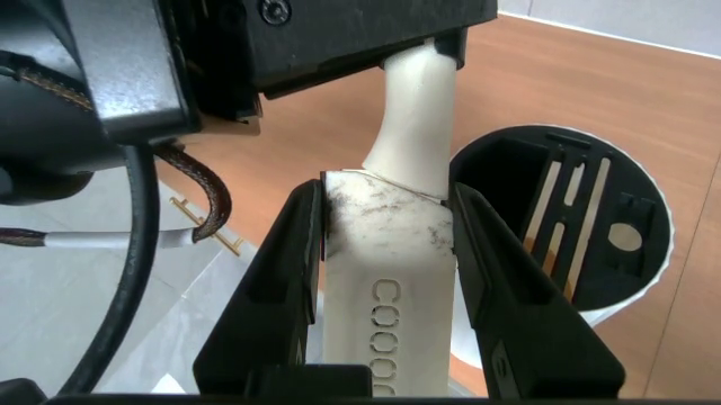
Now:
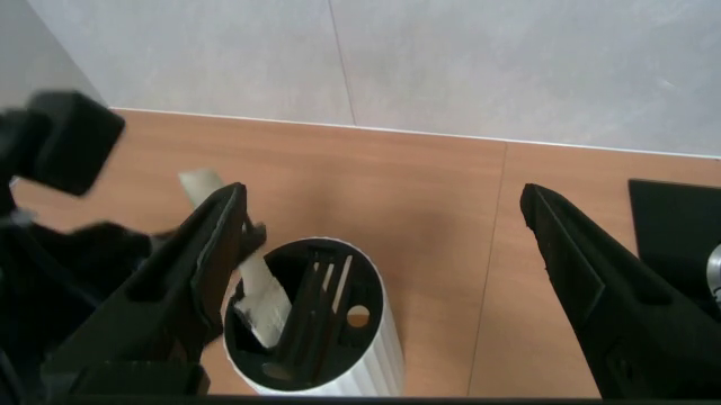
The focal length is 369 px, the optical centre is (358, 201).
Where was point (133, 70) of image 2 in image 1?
out of view
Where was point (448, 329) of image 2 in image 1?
hidden
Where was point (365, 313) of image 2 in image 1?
[636, 237]
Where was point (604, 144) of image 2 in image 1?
out of view
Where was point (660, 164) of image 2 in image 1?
out of view
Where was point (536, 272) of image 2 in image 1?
out of view
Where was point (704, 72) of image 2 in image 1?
out of view
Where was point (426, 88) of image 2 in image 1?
out of view
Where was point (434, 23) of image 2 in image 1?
out of view
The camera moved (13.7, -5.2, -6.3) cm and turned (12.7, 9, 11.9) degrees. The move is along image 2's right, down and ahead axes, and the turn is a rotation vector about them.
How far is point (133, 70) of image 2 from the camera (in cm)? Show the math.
Same point in image 1: out of view, so can't triangulate
Depth by eye: about 90.4 cm
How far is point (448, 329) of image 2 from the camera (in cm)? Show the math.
Same point in image 1: hidden, so can't triangulate
Depth by eye: about 50.8 cm
